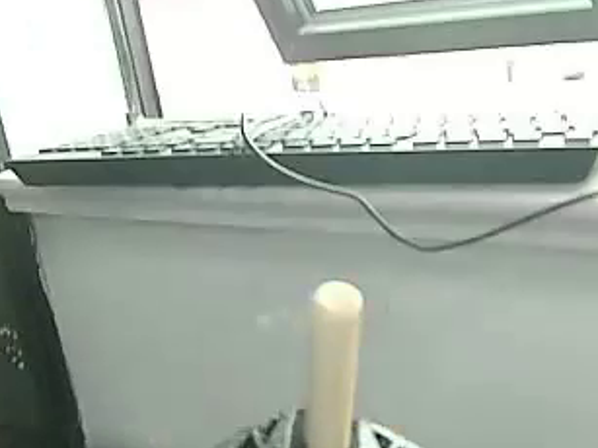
1. How far off is the point at column 437, row 388 from whoever took this picture?
22.1 in
2. How far off is the single chopstick at pixel column 334, row 357 from whoever took this picture?
4.6 in
3. How far off is the point at column 293, row 439 from whoever took this picture?
4.8 in
